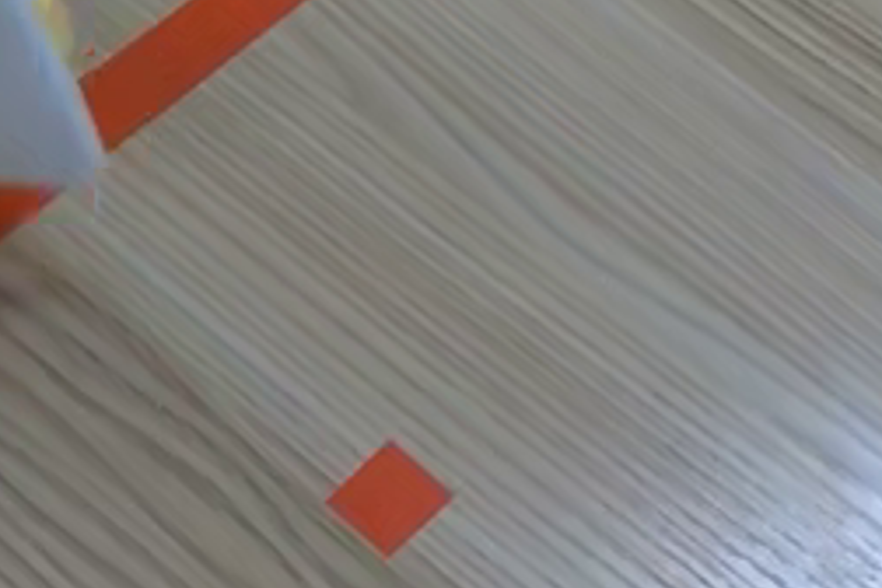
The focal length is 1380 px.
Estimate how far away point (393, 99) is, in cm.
35.5
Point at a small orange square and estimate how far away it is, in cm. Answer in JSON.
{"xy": [393, 495], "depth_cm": 30.9}
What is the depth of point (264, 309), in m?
0.322
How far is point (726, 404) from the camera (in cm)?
33.5
